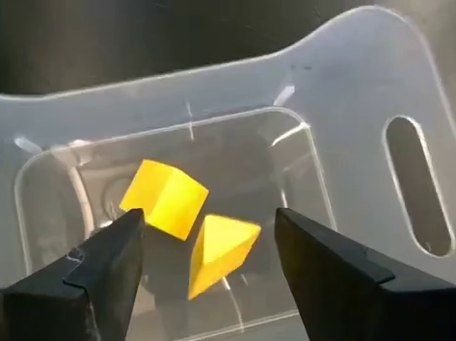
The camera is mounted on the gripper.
(1) I'm about to grab the small yellow block at column 166, row 193. How wide is it?
Solution: ~42 mm.
(2) Let me know the depth of the small yellow block at column 166, row 193.
Solution: ~164 mm.
